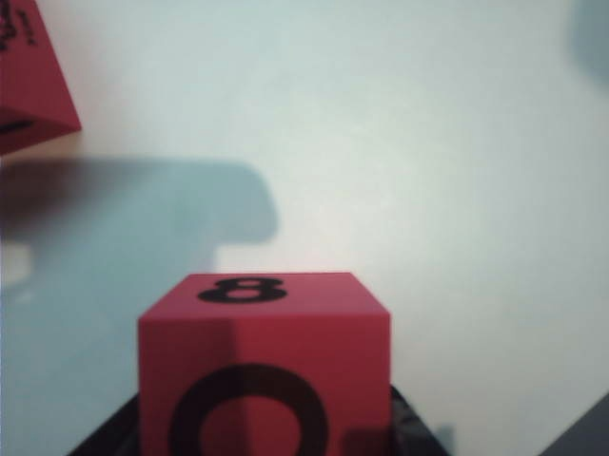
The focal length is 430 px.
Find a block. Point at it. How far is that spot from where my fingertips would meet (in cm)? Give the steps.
Where the fingertips would meet: pixel (270, 402), depth: about 9.5 cm
Block: pixel (261, 365), depth: about 8.5 cm
Forward = object depth - fingertip depth = 8.5 - 9.5 = -1.0 cm
Right of the fingertips: about -0.1 cm
Down from the fingertips: about -1.1 cm
Straight-line distance = sqrt(forward^2 + right^2 + down^2) = sqrt((-1.0)^2 + (-0.1)^2 + (-1.1)^2) = 1.5 cm
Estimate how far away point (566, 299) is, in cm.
14.2
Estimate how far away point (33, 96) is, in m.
0.108
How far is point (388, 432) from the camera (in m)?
0.087
